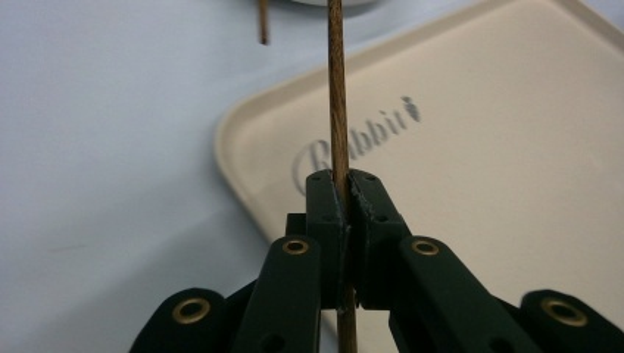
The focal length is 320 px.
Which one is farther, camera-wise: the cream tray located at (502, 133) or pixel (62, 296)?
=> the cream tray located at (502, 133)
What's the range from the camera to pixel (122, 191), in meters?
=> approx. 0.15 meters
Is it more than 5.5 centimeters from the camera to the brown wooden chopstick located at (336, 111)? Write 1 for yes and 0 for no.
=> 1
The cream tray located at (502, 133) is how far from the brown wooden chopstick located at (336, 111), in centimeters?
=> approx. 16 centimeters
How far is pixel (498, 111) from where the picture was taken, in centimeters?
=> approx. 23 centimeters
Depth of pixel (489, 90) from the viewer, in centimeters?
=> approx. 24 centimeters
